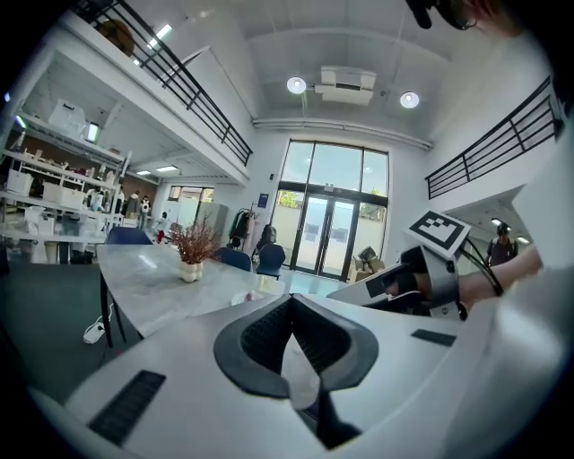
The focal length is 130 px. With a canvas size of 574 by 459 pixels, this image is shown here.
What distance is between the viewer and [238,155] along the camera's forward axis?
3843mm

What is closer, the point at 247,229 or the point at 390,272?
the point at 390,272

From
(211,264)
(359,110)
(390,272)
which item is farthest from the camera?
(359,110)

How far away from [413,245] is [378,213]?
14.003 feet

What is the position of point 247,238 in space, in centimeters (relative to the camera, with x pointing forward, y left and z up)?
(361.3, 110.4, -25.2)

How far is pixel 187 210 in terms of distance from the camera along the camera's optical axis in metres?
4.281

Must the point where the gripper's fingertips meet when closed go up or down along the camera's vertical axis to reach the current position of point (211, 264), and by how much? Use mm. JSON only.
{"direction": "down", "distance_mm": 175}

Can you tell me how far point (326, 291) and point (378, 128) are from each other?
15.893ft

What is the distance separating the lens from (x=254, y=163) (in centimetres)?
420.5

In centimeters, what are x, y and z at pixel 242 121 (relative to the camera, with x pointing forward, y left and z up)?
(353.1, 145.6, 343.0)

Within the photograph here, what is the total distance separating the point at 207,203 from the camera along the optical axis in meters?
4.074

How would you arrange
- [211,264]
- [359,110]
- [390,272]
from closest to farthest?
1. [390,272]
2. [211,264]
3. [359,110]

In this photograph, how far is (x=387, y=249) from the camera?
125.88 inches

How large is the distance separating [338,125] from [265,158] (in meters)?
2.544

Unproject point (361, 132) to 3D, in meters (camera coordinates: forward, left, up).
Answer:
(3.456, -2.334, 3.079)

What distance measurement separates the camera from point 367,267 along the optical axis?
289.5 cm

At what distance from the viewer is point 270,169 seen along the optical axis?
4.073 meters

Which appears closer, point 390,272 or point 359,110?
point 390,272

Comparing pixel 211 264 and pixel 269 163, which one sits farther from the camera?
pixel 269 163

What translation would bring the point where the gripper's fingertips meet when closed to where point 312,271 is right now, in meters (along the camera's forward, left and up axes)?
(3.606, -0.679, -1.152)

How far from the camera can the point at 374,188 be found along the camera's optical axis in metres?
3.611

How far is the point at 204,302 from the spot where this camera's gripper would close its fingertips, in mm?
448

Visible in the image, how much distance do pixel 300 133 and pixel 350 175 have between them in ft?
7.136

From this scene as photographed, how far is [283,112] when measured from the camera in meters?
3.869

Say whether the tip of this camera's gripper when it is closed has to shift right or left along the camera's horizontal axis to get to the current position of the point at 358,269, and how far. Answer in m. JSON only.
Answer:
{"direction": "right", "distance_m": 1.657}

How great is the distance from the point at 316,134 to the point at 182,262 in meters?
4.891

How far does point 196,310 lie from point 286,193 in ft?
12.951
